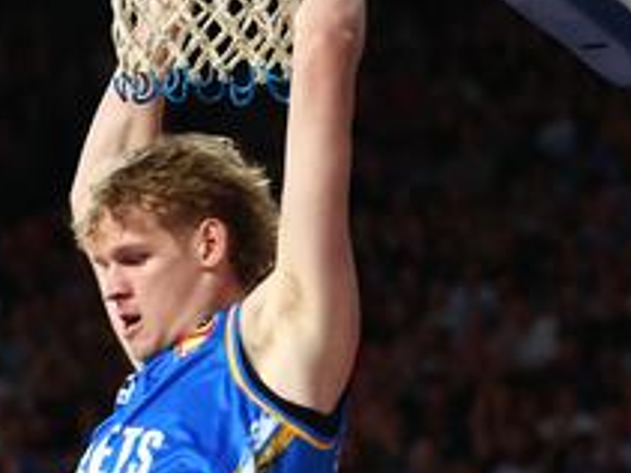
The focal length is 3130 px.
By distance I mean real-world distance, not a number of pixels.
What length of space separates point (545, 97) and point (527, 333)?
313 centimetres

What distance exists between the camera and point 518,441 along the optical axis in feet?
51.9

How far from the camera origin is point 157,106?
6531 mm

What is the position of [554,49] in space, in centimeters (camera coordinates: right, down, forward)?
(154, -121, 2051)

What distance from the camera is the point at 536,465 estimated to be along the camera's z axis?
15.7 m

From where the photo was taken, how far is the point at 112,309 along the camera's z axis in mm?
5698

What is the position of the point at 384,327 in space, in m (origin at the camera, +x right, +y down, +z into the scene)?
(0.38, 0.51, 17.42)

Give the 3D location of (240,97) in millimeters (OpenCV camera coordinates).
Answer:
(-158, -294, 6639)

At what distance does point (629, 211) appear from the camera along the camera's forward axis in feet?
59.4

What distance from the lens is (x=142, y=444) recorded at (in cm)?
554

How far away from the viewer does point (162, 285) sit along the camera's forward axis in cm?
568

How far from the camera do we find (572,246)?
58.1 ft

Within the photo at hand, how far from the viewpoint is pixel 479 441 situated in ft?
52.4

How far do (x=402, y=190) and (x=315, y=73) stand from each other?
13.7 m

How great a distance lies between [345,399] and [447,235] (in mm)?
12774

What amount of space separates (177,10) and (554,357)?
10.4m

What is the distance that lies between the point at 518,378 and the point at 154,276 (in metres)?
11.0

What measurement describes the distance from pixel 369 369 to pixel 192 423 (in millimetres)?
11315
